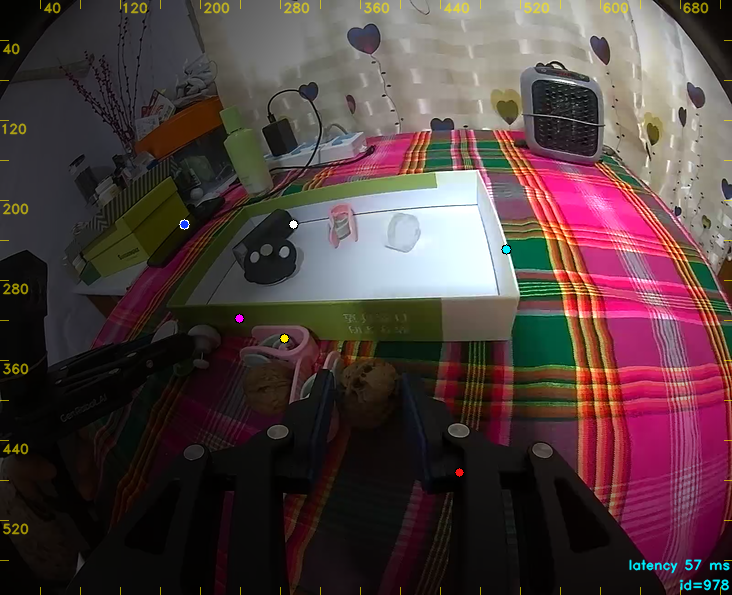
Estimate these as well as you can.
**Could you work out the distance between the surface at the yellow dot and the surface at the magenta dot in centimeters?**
~3.6 centimeters

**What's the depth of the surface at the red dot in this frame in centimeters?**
6.5 centimeters or so.

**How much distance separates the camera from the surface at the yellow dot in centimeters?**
Roughly 16.3 centimeters from the viewpoint.

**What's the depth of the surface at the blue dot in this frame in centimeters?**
It's 39.2 centimeters away.

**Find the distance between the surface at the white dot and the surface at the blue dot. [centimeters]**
Roughly 25.9 centimeters in a straight line.

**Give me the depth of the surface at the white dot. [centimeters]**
The surface at the white dot sits about 28.2 centimeters away.

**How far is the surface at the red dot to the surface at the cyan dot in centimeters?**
Somewhere around 11.5 centimeters.

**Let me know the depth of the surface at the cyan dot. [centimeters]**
Its depth is about 13.5 centimeters.

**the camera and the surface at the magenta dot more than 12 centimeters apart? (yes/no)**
yes

